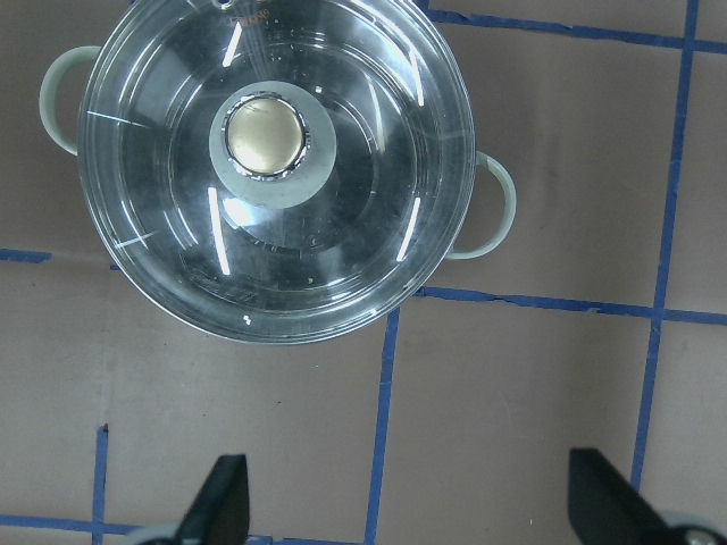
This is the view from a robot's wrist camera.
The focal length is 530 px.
**Question:** Point to the lid. (Use 'can't see it' if it's out of view.)
**Answer:** x=342, y=227

